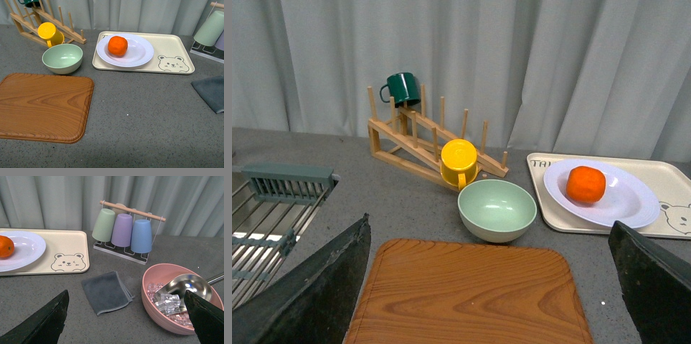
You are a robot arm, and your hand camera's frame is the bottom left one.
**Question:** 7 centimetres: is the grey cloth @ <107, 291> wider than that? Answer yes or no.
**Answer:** yes

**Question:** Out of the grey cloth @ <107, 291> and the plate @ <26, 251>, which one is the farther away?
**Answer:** I'd go with the plate.

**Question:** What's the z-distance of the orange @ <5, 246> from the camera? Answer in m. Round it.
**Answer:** About 0.44 metres.

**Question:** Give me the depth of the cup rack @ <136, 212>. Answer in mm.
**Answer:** Around 519 millimetres.

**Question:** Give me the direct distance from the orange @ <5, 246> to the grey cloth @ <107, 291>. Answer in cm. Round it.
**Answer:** It comes to 35 centimetres.

